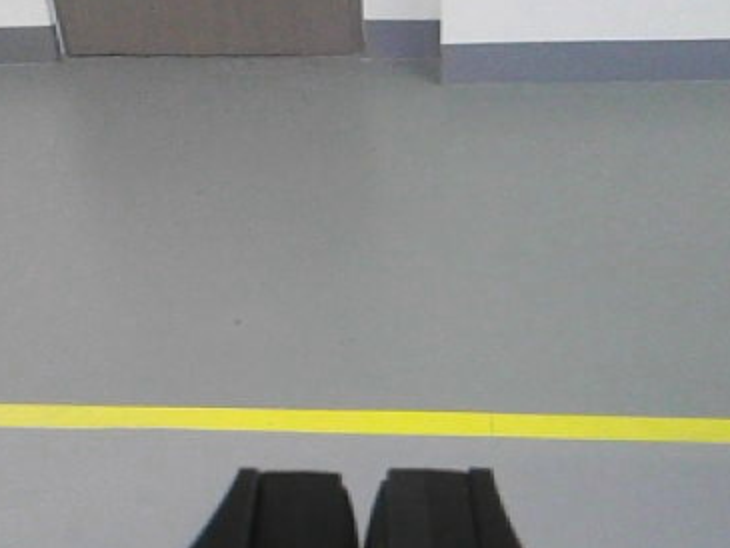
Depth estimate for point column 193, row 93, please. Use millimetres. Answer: Approx. 2715 mm
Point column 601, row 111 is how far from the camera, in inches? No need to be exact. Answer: Approx. 96 in
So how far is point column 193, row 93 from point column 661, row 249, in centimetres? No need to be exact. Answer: Approx. 141 cm
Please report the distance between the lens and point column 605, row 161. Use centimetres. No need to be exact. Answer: Approx. 220 cm
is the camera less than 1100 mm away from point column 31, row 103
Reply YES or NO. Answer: NO
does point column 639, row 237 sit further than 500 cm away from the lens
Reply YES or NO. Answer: NO
